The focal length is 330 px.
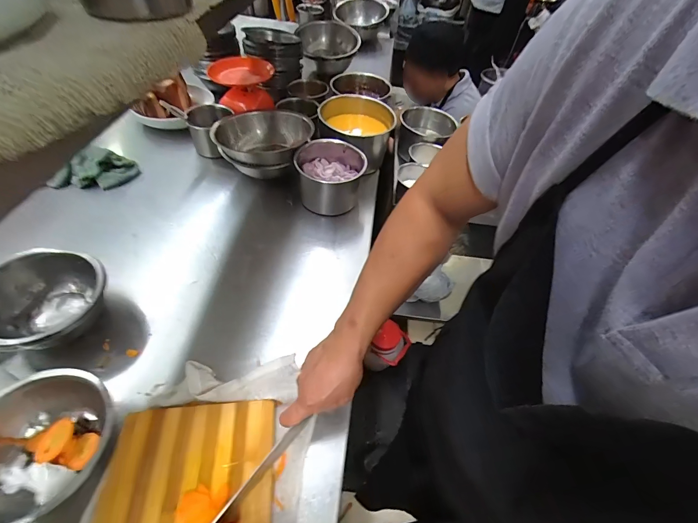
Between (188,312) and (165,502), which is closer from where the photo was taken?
(165,502)

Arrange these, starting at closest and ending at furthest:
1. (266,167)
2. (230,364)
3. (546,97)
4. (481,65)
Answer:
1. (546,97)
2. (230,364)
3. (266,167)
4. (481,65)

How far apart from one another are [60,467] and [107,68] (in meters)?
0.467

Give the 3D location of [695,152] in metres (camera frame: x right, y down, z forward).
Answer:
(0.164, -0.052, 0.155)

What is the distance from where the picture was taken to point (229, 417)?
18.54 inches

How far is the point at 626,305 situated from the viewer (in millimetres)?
180

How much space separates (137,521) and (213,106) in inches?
35.05

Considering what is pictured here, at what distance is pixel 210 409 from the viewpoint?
1.551 feet

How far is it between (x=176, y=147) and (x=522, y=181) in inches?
35.64

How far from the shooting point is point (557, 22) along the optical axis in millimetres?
219

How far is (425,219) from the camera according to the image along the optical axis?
38.4 centimetres

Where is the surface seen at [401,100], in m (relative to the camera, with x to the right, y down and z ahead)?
(0.345, -1.064, 2.182)

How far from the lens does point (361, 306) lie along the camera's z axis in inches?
16.29

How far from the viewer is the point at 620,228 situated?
18.5cm

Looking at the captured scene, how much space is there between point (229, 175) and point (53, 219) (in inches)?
14.26

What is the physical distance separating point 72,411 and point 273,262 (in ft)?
1.234

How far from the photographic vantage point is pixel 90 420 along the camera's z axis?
1.546 ft

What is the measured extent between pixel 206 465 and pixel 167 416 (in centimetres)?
8.6

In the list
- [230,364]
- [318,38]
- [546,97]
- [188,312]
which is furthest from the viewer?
[318,38]

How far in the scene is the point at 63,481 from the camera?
408 mm

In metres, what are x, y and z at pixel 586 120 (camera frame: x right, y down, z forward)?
(0.141, -0.084, 0.195)

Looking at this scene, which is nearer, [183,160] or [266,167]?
[266,167]

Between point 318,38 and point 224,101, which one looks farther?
point 318,38
